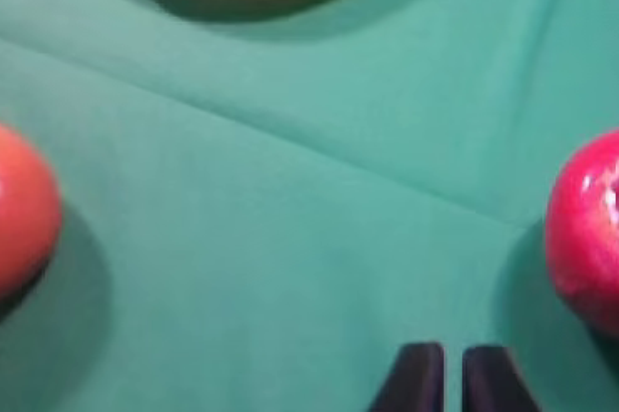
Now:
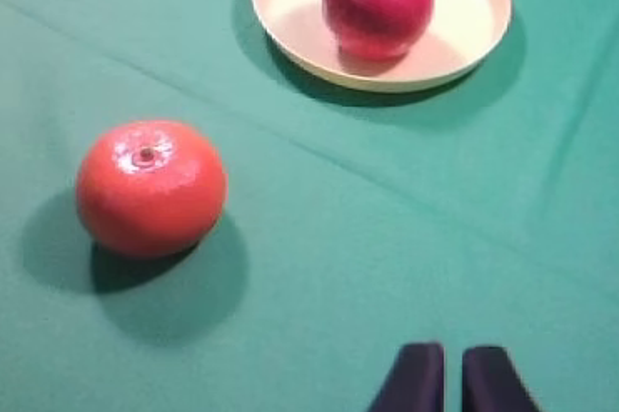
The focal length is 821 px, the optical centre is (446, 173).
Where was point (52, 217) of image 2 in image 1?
out of view
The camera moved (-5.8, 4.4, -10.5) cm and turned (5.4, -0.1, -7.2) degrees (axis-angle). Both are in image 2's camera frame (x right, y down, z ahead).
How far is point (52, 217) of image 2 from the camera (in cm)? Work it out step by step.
Same point in image 1: out of view, so can't triangulate
Depth by eye ~ 45.7 cm
